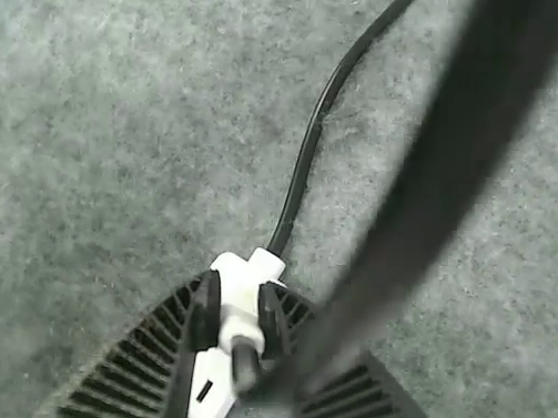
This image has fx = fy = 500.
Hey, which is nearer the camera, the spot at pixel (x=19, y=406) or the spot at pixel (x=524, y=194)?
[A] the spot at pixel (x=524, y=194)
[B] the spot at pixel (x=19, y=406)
[B] the spot at pixel (x=19, y=406)
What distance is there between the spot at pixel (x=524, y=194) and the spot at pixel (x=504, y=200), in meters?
0.008 meters
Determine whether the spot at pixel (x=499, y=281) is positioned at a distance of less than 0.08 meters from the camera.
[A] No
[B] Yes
[A] No
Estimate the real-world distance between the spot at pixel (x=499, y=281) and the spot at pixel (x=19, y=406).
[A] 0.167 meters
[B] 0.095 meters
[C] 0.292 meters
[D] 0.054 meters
[A] 0.167 meters
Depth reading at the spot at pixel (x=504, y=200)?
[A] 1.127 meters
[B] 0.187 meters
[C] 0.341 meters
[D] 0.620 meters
[B] 0.187 meters
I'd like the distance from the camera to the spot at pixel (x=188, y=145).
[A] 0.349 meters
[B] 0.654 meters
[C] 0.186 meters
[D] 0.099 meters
[C] 0.186 meters
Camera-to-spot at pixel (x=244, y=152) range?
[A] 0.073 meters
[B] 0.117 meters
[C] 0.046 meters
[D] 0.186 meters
[D] 0.186 meters
